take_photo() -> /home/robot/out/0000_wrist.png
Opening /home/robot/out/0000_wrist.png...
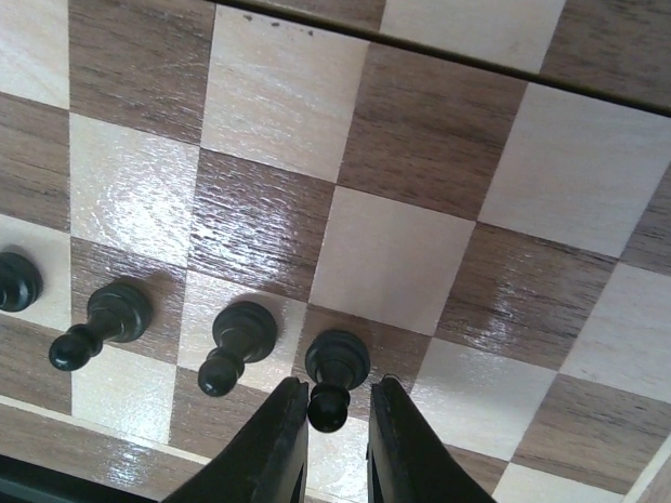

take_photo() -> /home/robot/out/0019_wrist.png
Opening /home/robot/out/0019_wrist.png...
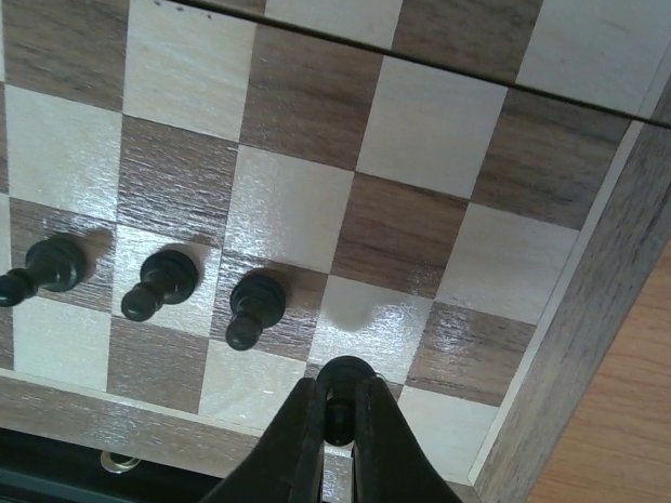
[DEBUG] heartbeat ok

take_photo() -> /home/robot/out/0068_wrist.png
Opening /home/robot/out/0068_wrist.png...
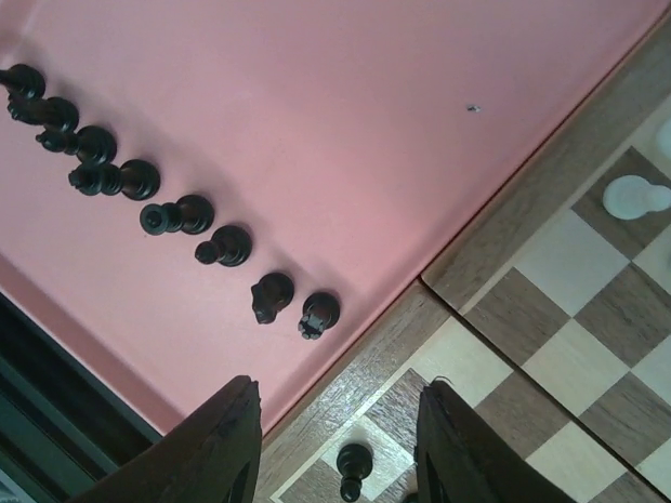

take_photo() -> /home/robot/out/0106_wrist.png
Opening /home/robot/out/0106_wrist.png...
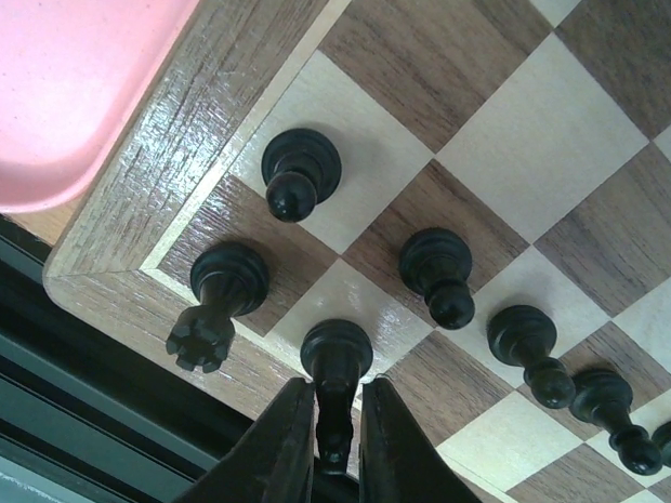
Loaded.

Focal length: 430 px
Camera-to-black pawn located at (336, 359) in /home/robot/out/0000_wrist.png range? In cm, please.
I'd estimate 10.0 cm.
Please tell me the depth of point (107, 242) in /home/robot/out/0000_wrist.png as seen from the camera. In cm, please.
10.4 cm from the camera.
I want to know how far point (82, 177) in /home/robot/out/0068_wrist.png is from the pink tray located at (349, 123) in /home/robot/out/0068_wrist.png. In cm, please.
Straight line: 10.9 cm.
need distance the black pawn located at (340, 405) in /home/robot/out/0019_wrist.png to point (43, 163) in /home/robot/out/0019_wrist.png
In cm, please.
I get 10.0 cm.
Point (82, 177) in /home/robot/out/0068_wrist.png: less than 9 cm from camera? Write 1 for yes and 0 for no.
0
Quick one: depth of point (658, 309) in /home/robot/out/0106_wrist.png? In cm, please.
It's roughly 10.0 cm from the lens.
